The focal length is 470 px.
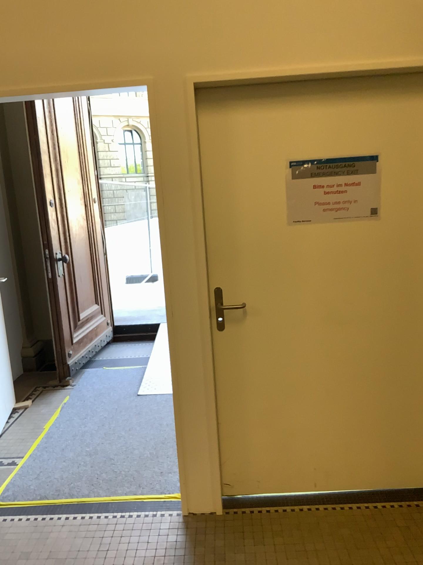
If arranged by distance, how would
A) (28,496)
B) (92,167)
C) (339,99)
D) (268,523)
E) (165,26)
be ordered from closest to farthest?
(165,26) → (339,99) → (268,523) → (28,496) → (92,167)

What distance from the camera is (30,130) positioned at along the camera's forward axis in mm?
3805

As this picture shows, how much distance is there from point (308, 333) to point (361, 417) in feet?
1.67

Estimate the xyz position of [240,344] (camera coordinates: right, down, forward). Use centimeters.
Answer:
(14, 33, 228)

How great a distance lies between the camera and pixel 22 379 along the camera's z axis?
13.2ft

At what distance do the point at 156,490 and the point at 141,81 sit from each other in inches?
79.0

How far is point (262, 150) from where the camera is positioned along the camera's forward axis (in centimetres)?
212

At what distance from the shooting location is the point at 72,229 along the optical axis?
14.0ft

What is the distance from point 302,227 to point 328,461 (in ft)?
3.89

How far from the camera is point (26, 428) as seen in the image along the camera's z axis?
128 inches

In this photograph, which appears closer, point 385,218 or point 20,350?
point 385,218

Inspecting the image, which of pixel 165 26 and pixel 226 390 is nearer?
pixel 165 26

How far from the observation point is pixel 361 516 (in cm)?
222

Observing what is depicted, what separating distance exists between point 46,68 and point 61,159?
215cm

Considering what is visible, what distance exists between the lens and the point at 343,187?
7.02 feet

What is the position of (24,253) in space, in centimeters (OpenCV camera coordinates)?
(-172, -21, 434)

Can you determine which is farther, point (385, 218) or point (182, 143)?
point (385, 218)

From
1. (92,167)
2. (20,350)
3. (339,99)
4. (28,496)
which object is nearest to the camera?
(339,99)

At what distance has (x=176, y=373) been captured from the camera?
2.18 meters

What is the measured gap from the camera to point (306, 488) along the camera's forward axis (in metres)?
2.40

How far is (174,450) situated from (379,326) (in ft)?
4.33

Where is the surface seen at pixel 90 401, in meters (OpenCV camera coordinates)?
(-0.92, 0.96, 3.62)

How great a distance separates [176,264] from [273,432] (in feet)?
3.22
